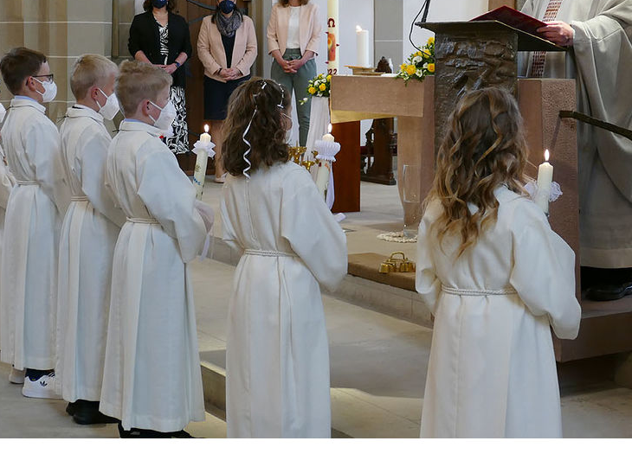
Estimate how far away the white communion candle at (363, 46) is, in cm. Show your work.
Edges: (361, 26), (363, 67)
True size ≈ 27.0 cm
Size in pixels = √((363 − 361)² + (67 − 26)²) = 41 px
Focal length ≈ 1100 px
Distance = focal length × true size / size in pixels = 1100 × 27.0 / 41 = 724.4 cm
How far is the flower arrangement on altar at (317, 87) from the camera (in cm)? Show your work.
Edges: (306, 88), (330, 88)
True size ≈ 16.8 cm
Size in pixels = 330 − 306 = 24 px
Distance = focal length × true size / size in pixels = 1100 × 16.8 / 24 = 770.0 cm
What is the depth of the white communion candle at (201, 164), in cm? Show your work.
Edges: (204, 126), (200, 198)
True size ≈ 23.7 cm
Size in pixels = √((204 − 200)² + (198 − 126)²) = 72 px
Distance = focal length × true size / size in pixels = 1100 × 23.7 / 72 = 362.1 cm
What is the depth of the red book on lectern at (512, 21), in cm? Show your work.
Edges: (471, 19), (540, 35)
True size ≈ 25.9 cm
Size in pixels = √((540 − 471)² + (35 − 19)²) = 71 px
Distance = focal length × true size / size in pixels = 1100 × 25.9 / 71 = 401.3 cm
